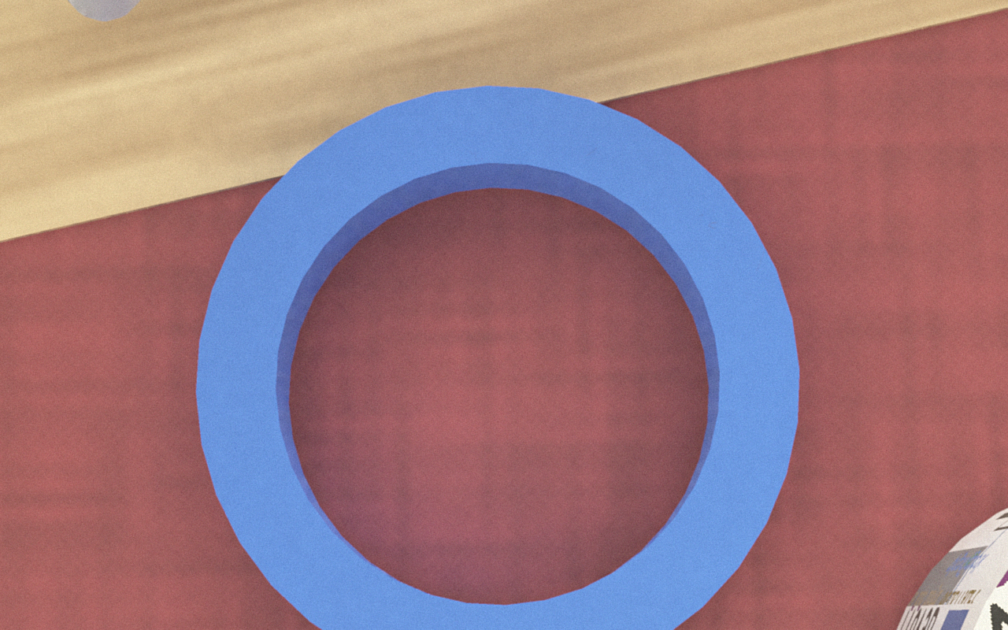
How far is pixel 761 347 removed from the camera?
0.413m

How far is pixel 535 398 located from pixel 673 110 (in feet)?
0.194

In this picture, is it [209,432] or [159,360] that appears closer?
[209,432]

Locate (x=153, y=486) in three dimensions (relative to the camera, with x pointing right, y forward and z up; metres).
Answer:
(-0.063, 0.437, -0.031)

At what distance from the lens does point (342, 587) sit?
409 millimetres

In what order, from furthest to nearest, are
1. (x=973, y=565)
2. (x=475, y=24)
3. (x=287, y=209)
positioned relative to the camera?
1. (x=475, y=24)
2. (x=287, y=209)
3. (x=973, y=565)

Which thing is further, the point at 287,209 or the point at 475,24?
the point at 475,24

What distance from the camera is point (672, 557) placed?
409 mm

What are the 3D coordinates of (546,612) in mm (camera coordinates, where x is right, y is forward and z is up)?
(7, 408, -50)

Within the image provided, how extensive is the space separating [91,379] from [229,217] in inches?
1.52

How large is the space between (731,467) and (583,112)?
0.066 metres

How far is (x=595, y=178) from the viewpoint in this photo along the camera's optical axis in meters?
0.417

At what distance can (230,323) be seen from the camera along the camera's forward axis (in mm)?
414

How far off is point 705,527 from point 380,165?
3.29 inches

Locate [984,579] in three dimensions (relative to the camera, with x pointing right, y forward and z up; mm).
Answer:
(73, 369, -40)

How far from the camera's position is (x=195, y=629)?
0.433 metres

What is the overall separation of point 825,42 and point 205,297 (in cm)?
12.3

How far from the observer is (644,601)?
1.339ft

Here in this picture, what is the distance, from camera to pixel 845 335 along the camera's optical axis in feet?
1.442

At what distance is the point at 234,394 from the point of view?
0.413m

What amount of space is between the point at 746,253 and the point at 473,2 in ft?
0.240

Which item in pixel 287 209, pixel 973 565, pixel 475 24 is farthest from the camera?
pixel 475 24

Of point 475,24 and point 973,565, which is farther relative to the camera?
point 475,24
